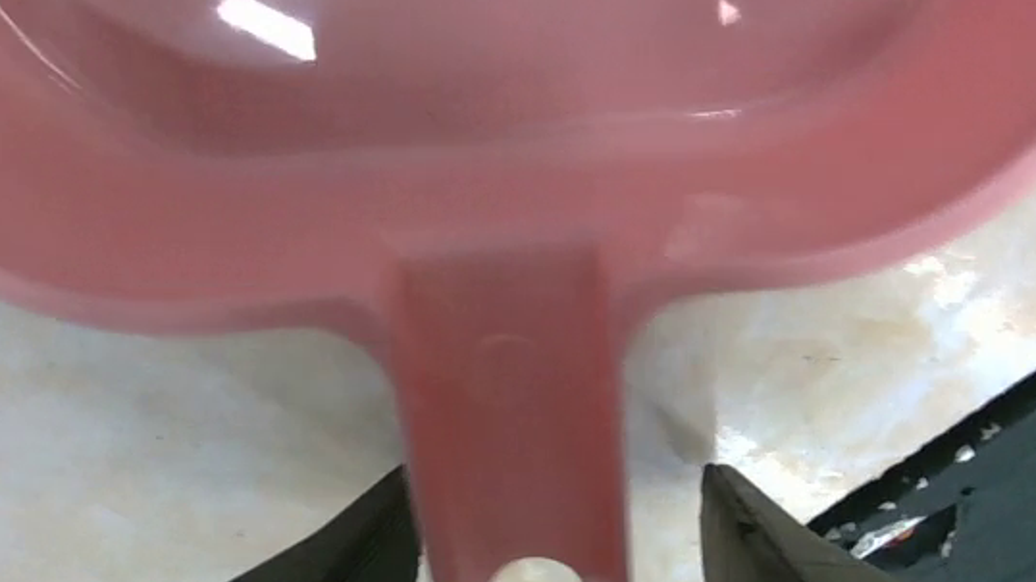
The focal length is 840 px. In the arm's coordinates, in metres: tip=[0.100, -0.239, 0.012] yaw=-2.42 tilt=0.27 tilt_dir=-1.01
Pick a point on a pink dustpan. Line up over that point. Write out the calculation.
Pink dustpan: at (438, 137)
Spot straight below the gripper: (562, 487)
Gap right in the picture ≈ -0.017 m
Gap up in the picture ≈ 0.063 m
Picture right, in the arm's axes = (cos(yaw), sin(yaw)) = (cos(-2.42), sin(-2.42)) = (-0.751, -0.661)
Picture up, in the arm's axes = (-sin(yaw), cos(yaw)) = (0.661, -0.751)
Move = gap right × picture right + gap up × picture up = -0.017 × (-0.751, -0.661) + 0.063 × (0.661, -0.751) = (0.054, -0.036) m
Goal = tip + move = (0.100, -0.239) + (0.054, -0.036) = (0.154, -0.275) m
Distance to move = √(0.054² + (-0.036)²) = 0.065 m
Lined up already (within 0.02 m)? 0.065 ≥ 0.02, so no
